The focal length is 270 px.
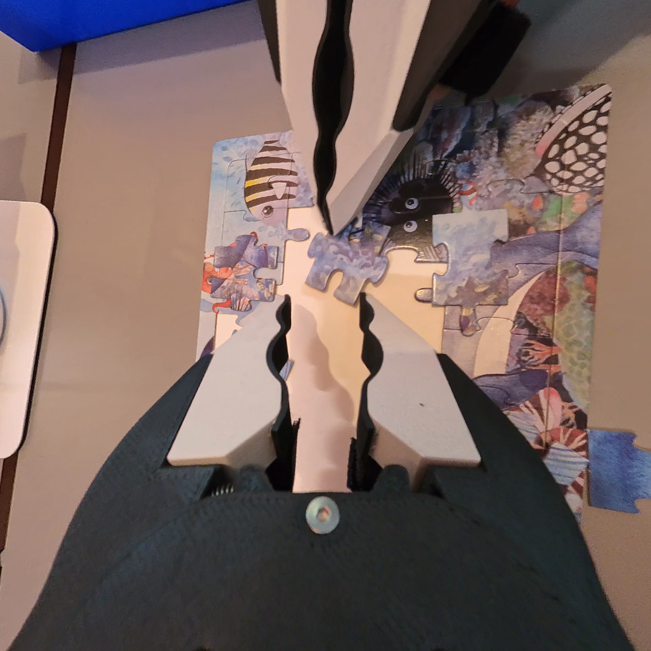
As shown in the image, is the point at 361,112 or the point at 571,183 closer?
the point at 361,112

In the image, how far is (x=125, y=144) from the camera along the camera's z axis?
213 millimetres

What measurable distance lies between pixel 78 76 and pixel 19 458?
332 mm

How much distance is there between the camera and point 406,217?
0.490ft

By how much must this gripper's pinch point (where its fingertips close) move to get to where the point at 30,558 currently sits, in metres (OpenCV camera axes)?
(-0.248, 0.211, 0.078)

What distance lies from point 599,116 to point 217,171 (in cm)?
21.0

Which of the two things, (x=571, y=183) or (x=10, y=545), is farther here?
(x=10, y=545)

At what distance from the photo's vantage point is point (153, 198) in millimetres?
203

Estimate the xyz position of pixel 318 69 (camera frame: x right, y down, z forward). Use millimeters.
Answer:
(-2, -95, 102)

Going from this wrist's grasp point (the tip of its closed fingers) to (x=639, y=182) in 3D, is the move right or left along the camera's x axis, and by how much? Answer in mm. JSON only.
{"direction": "right", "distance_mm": 138}

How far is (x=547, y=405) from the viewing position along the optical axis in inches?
5.02

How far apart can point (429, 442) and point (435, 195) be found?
0.427 ft

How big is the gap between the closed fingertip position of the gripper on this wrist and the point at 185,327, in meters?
0.107

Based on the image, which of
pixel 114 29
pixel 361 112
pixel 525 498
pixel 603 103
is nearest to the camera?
pixel 525 498

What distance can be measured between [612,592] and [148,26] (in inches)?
17.45

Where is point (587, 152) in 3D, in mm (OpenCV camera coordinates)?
(121, -80, 126)

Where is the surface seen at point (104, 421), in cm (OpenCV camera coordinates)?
(-17.0, 7.4, 21.0)

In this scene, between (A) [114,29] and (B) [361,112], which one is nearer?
(B) [361,112]

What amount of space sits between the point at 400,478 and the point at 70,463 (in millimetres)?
285

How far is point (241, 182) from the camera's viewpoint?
0.595 feet

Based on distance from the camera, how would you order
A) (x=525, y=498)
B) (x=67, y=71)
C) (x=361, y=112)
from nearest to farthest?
(x=525, y=498) < (x=361, y=112) < (x=67, y=71)

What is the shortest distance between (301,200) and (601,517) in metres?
0.217

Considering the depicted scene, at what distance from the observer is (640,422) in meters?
0.117

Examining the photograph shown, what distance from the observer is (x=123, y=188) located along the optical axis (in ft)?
0.698

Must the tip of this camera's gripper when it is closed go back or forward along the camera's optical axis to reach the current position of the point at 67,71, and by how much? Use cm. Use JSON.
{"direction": "forward", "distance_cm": 8.5}

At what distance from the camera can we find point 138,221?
20.7 cm

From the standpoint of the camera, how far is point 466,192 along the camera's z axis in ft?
0.461
